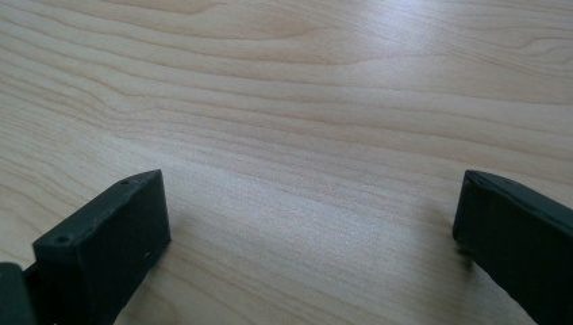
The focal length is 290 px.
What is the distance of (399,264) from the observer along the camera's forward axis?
9.2 cm

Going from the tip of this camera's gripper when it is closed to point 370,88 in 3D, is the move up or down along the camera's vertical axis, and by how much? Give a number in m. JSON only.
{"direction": "up", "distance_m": 0.038}

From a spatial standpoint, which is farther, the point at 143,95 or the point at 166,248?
the point at 143,95

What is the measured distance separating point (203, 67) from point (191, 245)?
0.077m

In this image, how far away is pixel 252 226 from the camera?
9.8 centimetres

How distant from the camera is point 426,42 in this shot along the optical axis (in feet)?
0.446

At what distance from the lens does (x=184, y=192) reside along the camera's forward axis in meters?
0.103

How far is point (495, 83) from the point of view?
0.125 metres

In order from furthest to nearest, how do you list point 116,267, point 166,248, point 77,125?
point 77,125 → point 166,248 → point 116,267

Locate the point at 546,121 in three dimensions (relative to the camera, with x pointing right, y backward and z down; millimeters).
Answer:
(104, -116, -16)

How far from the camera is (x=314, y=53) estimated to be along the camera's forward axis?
5.23 inches

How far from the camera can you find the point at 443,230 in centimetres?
9.7

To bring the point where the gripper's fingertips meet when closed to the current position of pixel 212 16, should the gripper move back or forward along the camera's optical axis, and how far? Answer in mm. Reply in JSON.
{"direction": "forward", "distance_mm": 31}

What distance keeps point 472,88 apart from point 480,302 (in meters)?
0.084

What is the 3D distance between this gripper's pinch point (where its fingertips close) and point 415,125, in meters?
0.047

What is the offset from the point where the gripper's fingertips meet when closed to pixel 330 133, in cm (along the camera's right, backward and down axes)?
(0.8, -0.1, -1.8)

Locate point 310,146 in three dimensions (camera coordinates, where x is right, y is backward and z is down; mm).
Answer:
(9, -111, -6)

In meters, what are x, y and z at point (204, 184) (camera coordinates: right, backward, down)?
(-0.029, -0.104, 0.008)

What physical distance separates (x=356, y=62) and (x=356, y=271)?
0.288 feet

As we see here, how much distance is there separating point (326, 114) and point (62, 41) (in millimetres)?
127

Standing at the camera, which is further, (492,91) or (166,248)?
(492,91)

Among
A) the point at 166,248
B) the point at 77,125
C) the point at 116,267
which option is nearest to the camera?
the point at 116,267

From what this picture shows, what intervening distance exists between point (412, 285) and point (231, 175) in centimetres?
6.9

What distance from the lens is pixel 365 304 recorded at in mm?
87

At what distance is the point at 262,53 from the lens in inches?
5.22

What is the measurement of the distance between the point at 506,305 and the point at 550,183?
1.93 inches

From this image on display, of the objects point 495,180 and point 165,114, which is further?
point 165,114
